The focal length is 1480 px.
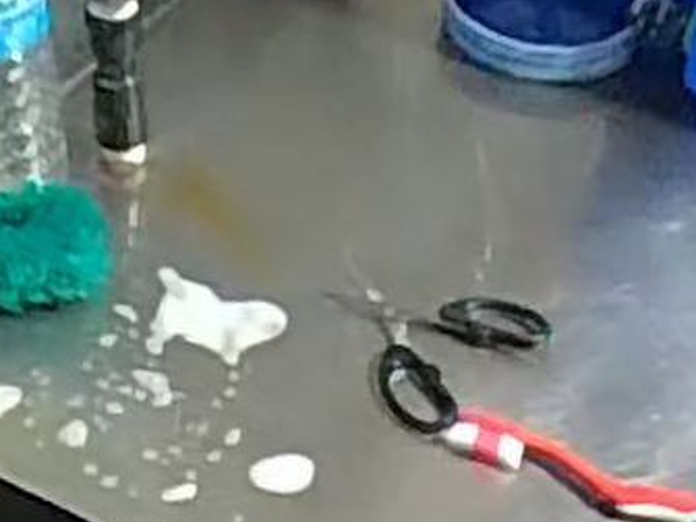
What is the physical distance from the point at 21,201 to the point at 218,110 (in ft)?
0.823

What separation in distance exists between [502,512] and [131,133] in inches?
11.24

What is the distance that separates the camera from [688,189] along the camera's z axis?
2.618 feet

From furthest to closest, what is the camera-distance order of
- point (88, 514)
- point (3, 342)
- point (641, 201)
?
point (641, 201) > point (3, 342) > point (88, 514)

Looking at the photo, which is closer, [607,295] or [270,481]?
[270,481]

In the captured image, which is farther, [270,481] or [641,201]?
[641,201]

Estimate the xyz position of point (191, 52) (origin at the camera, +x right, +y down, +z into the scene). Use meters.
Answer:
(-0.094, -0.125, 0.888)

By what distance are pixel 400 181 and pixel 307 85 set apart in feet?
0.374

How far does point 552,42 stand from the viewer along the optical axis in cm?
86.1

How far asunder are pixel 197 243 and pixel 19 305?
0.300 ft

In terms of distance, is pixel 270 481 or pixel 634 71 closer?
pixel 270 481

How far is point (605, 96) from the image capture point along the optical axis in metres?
0.854

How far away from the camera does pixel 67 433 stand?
648 mm

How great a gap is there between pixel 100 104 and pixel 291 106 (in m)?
0.209

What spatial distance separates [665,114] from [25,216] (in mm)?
364

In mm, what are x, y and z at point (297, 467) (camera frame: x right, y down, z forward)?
(-22, 87, 637)

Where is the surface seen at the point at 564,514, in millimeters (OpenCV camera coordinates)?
(91, 107, 631)

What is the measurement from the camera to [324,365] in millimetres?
684

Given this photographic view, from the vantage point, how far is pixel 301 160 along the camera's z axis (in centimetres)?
98.2

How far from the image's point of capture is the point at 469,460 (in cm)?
64.2

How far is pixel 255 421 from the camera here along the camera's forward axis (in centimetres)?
65.4

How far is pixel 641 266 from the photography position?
0.748 m

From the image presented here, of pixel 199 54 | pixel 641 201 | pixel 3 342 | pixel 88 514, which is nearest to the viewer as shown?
pixel 88 514
